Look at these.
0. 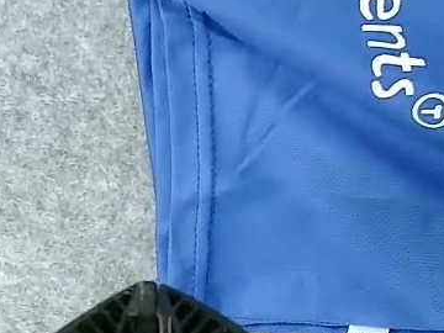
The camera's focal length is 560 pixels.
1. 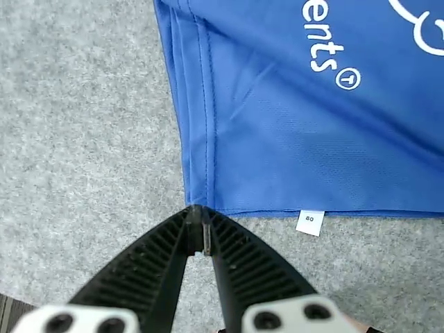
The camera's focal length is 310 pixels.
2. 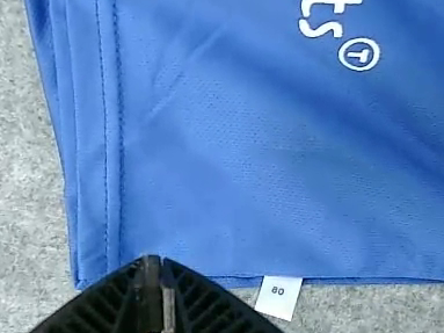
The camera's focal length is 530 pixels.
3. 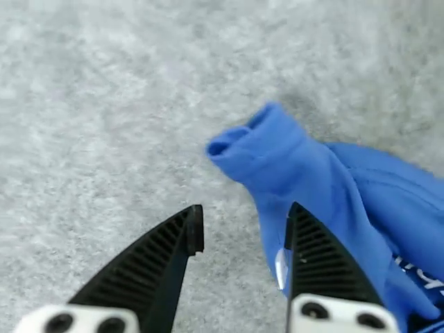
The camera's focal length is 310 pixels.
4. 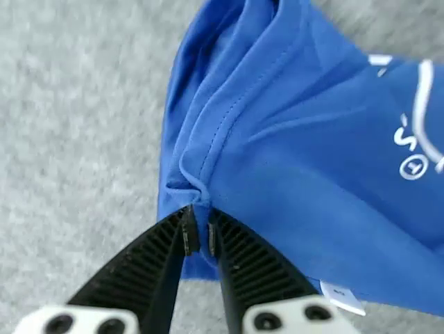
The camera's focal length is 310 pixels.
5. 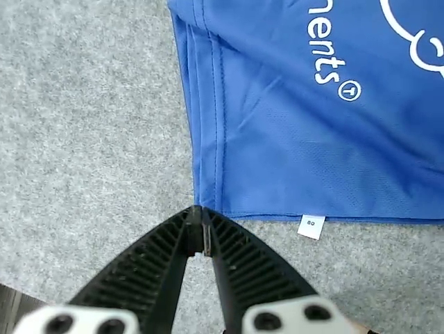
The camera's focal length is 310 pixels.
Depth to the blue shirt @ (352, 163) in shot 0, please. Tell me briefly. Estimated at 210 millimeters.
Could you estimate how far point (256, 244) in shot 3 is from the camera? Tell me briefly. Depth: 185 millimeters.
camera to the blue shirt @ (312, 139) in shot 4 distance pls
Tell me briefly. The depth is 149 millimeters.
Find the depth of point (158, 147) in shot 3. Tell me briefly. It's about 156 millimeters away.
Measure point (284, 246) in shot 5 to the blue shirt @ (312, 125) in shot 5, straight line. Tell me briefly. Around 85 millimeters.
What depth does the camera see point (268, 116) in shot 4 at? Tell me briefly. 146 millimeters, roughly.
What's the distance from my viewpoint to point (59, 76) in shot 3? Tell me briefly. The depth is 140 millimeters.
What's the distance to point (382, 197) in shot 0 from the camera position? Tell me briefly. The depth is 210 millimeters.
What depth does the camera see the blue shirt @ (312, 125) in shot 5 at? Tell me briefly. Close to 202 millimeters.
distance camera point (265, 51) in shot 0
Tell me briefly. About 208 millimeters.
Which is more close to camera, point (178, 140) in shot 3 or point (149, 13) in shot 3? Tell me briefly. Point (149, 13) in shot 3 is nearer.
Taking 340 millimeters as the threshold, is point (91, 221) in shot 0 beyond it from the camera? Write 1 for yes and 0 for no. 0
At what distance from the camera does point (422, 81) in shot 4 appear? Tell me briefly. Point (422, 81) in shot 4 sits about 137 millimeters away.
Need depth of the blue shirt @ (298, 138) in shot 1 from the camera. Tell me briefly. Around 192 millimeters.
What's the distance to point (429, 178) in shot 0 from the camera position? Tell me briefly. The depth is 206 millimeters.
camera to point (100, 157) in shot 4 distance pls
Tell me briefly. That's 167 millimeters.
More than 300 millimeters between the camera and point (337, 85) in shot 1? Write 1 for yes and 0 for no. 0
